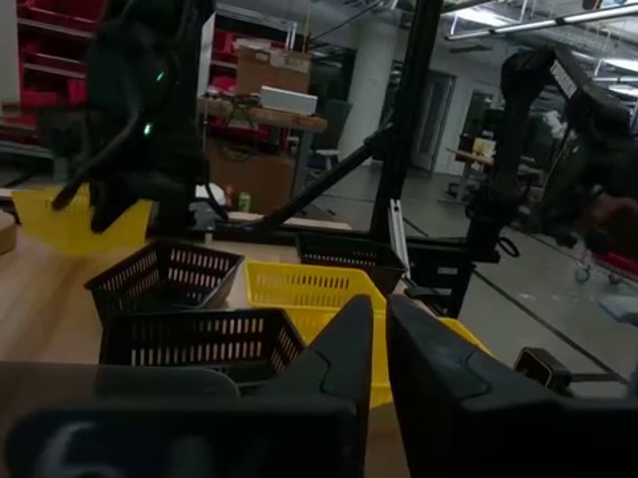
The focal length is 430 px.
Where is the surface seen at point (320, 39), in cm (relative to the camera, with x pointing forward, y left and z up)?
(434.9, -2.5, 201.6)

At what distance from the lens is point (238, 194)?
2.568 m

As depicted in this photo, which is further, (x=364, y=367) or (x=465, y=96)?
(x=465, y=96)

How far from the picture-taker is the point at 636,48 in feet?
12.873

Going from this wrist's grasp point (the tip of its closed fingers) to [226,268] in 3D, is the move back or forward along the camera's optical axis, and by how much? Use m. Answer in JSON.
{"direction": "forward", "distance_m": 0.438}

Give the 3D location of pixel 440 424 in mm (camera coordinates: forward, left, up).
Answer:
(67, -19, -30)

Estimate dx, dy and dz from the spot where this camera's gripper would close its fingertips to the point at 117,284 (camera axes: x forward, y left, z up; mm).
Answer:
(371, 235, -30)

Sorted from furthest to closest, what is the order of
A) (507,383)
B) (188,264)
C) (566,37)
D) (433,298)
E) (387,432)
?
(566,37) → (433,298) → (188,264) → (387,432) → (507,383)

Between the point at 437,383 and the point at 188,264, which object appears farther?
the point at 188,264

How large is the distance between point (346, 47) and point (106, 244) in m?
4.251

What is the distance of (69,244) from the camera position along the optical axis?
0.592 metres

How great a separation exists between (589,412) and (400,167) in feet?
2.432

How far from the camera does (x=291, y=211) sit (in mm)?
776

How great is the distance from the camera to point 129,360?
1.212 feet

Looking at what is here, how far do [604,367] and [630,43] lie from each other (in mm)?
3531

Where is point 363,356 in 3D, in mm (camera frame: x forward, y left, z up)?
(72, -8, -20)

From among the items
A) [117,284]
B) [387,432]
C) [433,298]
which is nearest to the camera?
[387,432]

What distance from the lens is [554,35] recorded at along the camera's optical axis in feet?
13.308

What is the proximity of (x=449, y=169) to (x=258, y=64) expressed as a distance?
259.9 centimetres

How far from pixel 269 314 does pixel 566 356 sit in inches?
84.32

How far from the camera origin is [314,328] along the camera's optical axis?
481 millimetres

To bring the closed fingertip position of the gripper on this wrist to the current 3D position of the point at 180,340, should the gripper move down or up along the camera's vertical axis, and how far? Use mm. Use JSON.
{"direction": "down", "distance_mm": 69}

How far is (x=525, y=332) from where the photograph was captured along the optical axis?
7.222ft

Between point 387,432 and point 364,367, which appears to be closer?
point 364,367

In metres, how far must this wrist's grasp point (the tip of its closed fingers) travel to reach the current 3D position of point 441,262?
0.719

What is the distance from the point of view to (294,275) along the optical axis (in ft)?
1.784

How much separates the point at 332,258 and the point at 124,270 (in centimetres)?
35.4
